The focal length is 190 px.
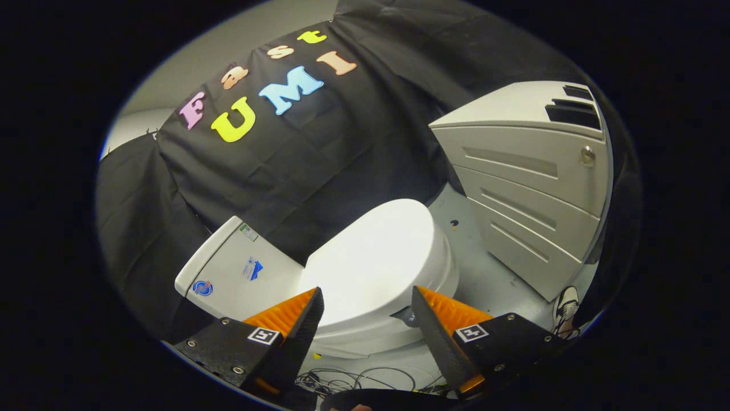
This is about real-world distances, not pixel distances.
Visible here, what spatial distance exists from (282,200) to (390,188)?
0.65 m

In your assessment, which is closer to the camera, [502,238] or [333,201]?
[502,238]

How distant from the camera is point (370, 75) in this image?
0.84 metres

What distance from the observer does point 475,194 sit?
1.344 feet

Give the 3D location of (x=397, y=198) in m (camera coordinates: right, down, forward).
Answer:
(0.170, -0.105, 1.147)

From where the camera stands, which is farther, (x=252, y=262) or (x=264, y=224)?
(x=264, y=224)

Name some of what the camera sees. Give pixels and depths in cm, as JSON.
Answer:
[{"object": "tank", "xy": [236, 274], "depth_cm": 33.4}, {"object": "white drawer cabinet", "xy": [524, 182], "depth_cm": 21.6}]

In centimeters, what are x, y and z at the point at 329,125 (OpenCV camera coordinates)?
(-22.9, -56.2, 92.1)

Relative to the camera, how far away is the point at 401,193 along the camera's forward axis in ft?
3.72

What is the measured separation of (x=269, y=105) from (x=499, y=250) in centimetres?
138.5

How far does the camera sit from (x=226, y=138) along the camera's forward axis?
84.2 centimetres

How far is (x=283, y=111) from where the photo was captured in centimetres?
85.5

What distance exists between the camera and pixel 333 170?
1.01m

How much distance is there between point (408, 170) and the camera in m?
1.09

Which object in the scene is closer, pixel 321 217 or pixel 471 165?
pixel 471 165

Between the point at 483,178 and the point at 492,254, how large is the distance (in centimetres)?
42.0

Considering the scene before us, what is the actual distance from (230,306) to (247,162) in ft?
3.22

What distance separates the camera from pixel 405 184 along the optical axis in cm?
112.0
